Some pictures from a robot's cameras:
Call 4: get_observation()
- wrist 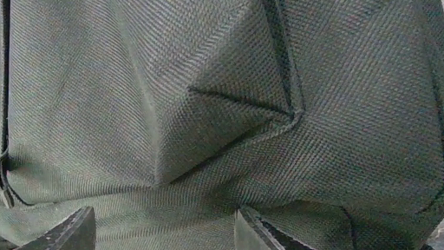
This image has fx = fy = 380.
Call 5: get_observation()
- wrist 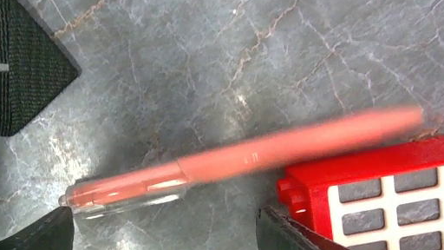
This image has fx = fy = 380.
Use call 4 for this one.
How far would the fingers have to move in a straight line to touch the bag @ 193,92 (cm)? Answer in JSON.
{"value_cm": 6}
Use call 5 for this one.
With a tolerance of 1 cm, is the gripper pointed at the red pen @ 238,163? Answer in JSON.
{"value": false}
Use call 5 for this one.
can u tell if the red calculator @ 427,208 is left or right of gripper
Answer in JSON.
{"value": "right"}
